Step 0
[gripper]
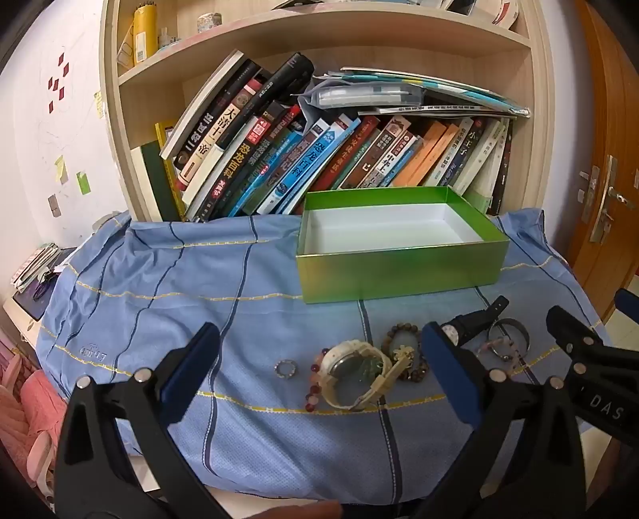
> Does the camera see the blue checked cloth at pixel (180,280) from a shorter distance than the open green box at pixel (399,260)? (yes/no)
No
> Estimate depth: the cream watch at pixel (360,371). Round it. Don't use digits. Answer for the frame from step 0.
Twenty-two centimetres
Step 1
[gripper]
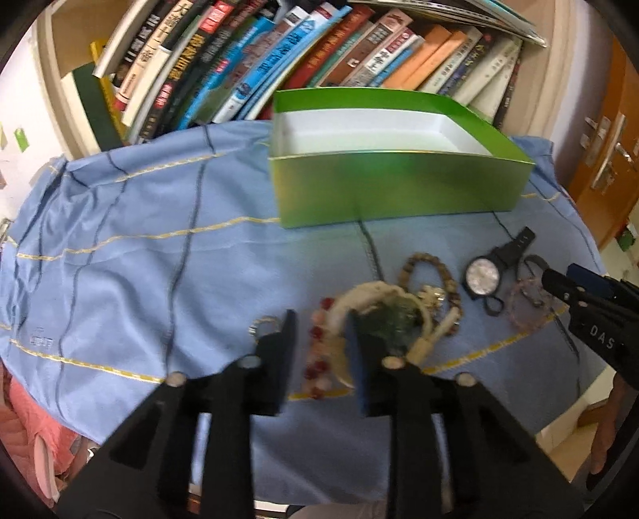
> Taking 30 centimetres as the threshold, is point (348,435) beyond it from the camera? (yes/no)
No
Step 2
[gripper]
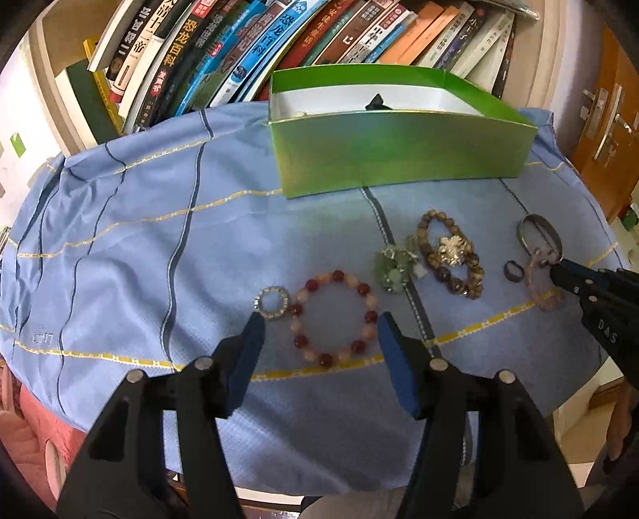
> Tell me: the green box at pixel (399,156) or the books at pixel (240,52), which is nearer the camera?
The green box
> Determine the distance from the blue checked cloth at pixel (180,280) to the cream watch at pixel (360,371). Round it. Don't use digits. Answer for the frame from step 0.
Thirty-two centimetres
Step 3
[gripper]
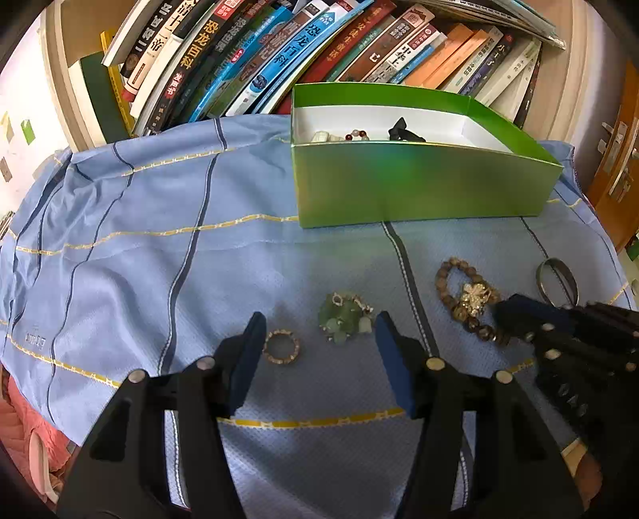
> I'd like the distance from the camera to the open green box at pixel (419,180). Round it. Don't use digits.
Sixteen centimetres
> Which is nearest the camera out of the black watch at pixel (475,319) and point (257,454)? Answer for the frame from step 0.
Point (257,454)
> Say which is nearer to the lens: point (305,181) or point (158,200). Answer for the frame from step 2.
Point (305,181)
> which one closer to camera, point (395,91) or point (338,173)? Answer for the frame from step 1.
Point (338,173)
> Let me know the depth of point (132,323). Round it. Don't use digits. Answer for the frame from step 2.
Fourteen centimetres
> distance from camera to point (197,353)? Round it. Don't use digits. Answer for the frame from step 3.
Thirteen centimetres
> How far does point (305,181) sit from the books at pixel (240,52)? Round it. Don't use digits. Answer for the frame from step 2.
Twenty-six centimetres
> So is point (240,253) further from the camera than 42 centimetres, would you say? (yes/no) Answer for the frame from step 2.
No
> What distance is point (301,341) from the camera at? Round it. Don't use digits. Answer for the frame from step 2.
Fourteen centimetres
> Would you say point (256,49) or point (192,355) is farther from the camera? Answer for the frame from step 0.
Point (256,49)
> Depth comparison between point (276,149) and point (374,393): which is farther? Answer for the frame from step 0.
Point (276,149)
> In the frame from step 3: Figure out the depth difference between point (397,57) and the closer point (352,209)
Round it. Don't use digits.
Six centimetres
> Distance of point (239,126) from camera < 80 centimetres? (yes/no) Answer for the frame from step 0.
Yes
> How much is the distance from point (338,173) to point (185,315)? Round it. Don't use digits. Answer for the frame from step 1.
Sixteen centimetres
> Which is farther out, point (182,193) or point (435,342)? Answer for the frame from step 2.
Point (182,193)
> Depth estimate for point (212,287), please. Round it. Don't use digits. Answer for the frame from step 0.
Thirty-five centimetres
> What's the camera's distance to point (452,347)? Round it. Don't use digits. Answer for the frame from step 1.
Fifteen centimetres
